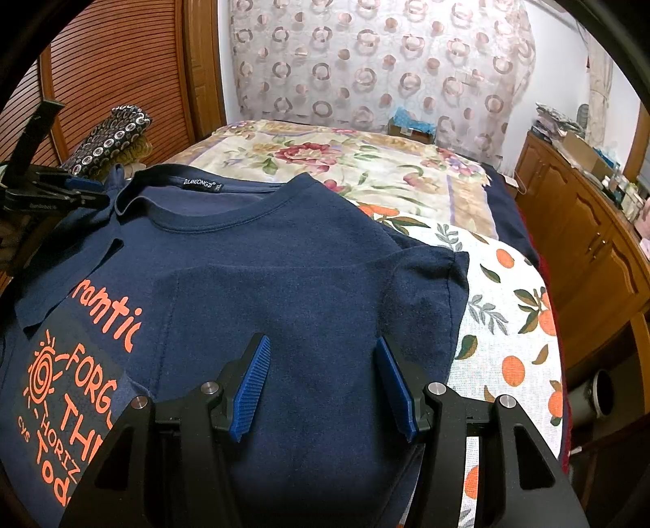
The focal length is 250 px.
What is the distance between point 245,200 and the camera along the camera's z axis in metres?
0.201

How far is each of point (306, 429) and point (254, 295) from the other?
0.078 meters

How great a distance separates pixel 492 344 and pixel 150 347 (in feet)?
0.675

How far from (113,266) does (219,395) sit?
6.80 inches

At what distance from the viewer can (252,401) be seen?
0.083 meters

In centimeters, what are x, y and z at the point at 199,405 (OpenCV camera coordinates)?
(-3.9, 4.0, 6.4)

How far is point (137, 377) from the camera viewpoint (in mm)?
106

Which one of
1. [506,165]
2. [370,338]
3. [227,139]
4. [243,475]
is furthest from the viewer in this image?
[506,165]

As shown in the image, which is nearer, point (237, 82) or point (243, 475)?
point (243, 475)

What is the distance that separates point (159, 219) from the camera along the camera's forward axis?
0.186m

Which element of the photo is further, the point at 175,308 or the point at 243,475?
the point at 175,308

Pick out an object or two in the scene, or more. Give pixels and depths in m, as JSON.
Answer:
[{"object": "T-shirt", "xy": [305, 252], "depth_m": 0.160}, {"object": "orange-print sheet", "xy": [508, 305], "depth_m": 0.141}]

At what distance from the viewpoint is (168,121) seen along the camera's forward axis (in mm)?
796

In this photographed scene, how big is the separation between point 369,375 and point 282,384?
0.040 m

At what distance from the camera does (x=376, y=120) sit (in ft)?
4.991

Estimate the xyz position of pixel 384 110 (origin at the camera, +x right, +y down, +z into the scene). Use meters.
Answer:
(0.422, -1.167, 1.452)

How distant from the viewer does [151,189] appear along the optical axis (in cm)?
21.3

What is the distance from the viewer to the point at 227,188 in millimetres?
217
